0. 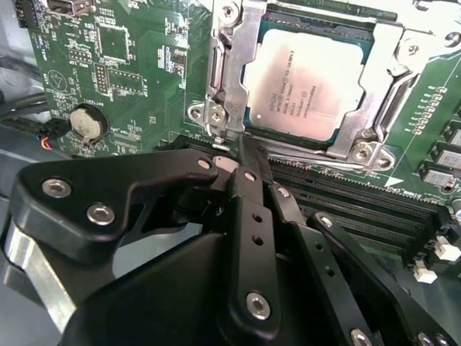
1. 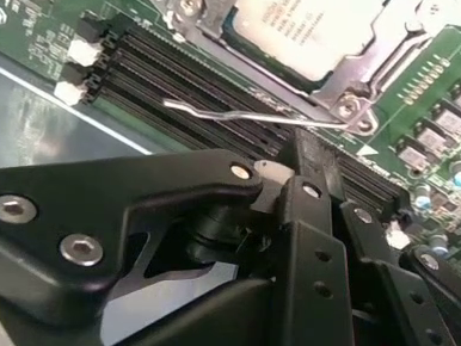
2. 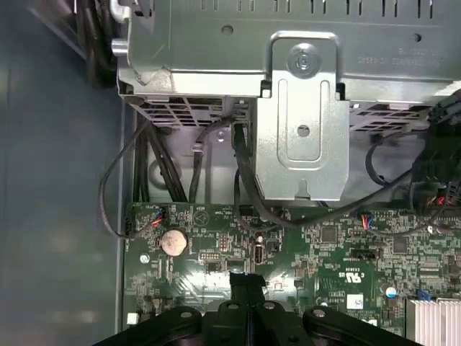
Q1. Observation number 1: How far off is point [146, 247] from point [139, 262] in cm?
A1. 0.3 centimeters

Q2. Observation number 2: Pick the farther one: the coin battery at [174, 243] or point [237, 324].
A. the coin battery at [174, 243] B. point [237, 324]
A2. A. the coin battery at [174, 243]

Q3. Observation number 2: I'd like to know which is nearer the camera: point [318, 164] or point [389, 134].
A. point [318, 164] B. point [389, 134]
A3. A. point [318, 164]

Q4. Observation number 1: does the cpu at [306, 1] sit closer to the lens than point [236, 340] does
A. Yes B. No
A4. B. No

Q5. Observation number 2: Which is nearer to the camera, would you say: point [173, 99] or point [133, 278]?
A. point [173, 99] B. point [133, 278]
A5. A. point [173, 99]

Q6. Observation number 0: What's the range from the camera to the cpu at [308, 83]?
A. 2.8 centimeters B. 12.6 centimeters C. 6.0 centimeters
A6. B. 12.6 centimeters

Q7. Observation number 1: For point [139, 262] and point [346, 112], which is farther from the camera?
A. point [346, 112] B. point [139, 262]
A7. A. point [346, 112]

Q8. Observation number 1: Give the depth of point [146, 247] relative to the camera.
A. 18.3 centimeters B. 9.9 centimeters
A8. B. 9.9 centimeters

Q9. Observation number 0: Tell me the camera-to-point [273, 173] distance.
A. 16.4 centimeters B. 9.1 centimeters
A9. A. 16.4 centimeters

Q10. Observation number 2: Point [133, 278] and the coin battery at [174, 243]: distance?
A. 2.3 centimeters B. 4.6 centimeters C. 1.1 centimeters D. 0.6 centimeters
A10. B. 4.6 centimeters

